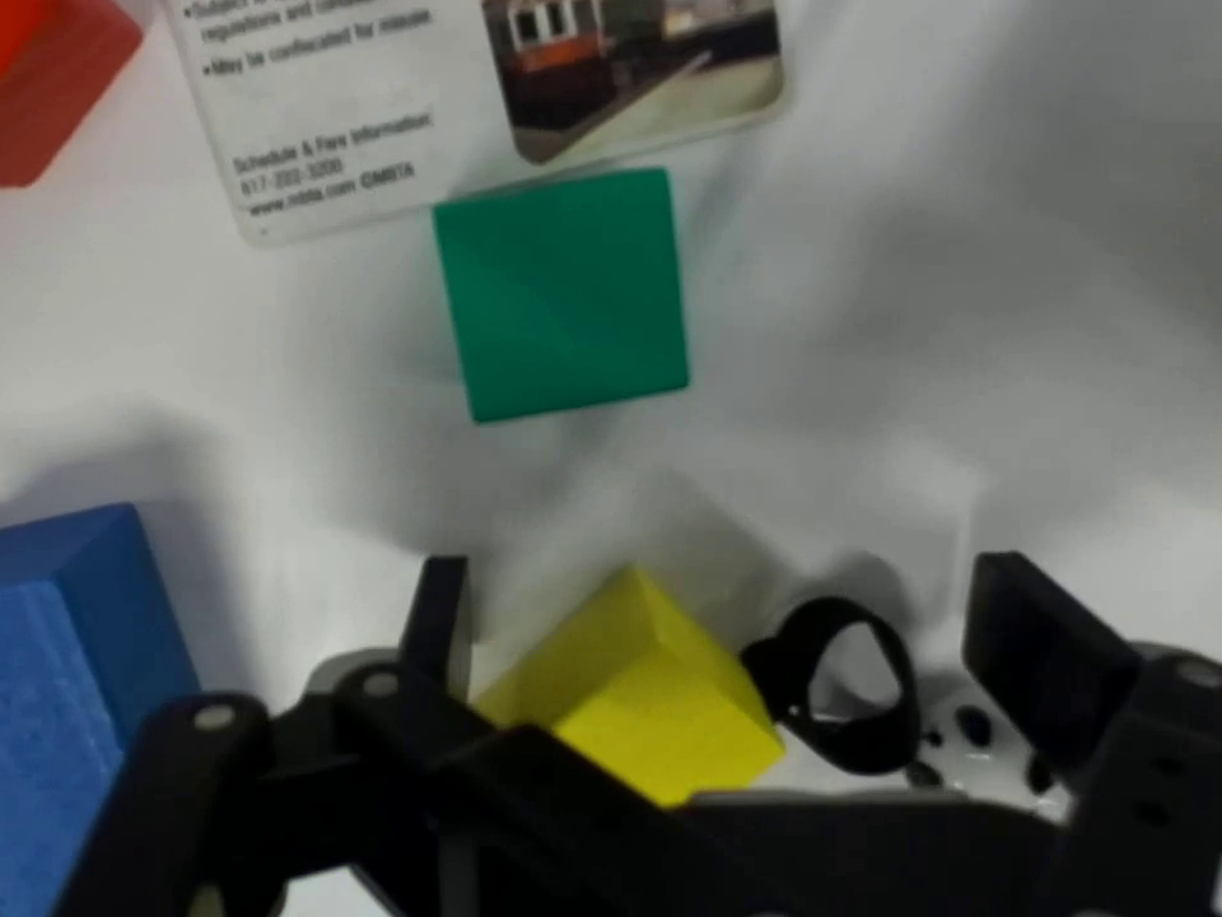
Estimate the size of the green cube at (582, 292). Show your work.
Real size: about 2.9 cm
Edge pixels: (451, 314), (679, 276)
Size in pixels = sqrt((679 - 451)^2 + (314 - 276)^2) = 231 px
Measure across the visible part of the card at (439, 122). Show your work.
Real size: about 8.0 cm
Edge pixels: (204, 122), (746, 122)
Size in pixels = 746 - 204 = 542 px
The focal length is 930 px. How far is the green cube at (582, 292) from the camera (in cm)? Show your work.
Depth = focal length * real size / size in pixels = 930 * 2.9 / 231 = 11.7 cm
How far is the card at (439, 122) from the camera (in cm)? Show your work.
Depth = focal length * real size / size in pixels = 930 * 8.0 / 542 = 13.7 cm
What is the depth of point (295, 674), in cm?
16.5
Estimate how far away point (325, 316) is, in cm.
14.6
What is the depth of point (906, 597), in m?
0.17
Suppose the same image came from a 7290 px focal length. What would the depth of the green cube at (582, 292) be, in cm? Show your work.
Depth = focal length * real size / size in pixels = 7290 * 2.9 / 231 = 91.5 cm
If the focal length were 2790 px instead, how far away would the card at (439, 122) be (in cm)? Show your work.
Depth = focal length * real size / size in pixels = 2790 * 8.0 / 542 = 41.2 cm
